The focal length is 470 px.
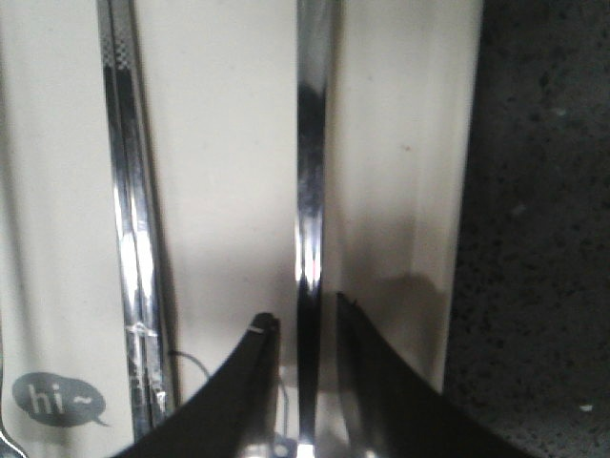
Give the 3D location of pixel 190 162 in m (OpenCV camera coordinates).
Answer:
(-0.030, -0.015, 0.127)

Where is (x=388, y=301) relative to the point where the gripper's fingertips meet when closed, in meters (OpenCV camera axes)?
(0.020, -0.010, 0.006)

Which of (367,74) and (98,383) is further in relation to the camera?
(98,383)

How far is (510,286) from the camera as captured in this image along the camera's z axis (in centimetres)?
12.0

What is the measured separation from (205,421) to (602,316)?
101mm

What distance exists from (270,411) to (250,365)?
0.039 ft

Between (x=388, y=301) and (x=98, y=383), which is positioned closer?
(x=388, y=301)

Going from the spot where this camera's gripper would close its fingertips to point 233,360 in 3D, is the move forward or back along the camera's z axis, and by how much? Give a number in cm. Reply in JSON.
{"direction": "back", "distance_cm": 2.8}

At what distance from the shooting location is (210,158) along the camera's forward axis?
0.126m

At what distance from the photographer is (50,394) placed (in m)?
0.148

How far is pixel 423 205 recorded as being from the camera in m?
0.117

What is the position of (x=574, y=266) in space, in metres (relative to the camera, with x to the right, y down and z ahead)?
(0.067, 0.012, 0.116)

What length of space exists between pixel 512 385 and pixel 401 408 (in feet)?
0.219

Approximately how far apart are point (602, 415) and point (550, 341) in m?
0.024

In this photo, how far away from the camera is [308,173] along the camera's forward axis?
0.117 metres

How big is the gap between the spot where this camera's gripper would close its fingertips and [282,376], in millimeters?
23

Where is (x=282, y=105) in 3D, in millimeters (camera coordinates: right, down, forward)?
(-5, -29, 120)

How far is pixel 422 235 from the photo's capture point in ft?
0.389

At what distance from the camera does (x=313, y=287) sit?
122mm

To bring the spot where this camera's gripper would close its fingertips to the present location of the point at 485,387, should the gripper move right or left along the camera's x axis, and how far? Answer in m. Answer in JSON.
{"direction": "right", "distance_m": 0.046}

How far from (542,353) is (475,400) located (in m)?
0.021

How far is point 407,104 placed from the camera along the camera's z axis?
4.51 inches

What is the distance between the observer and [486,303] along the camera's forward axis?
4.78 inches

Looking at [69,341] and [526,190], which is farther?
[69,341]

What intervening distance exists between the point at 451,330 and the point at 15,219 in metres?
0.128
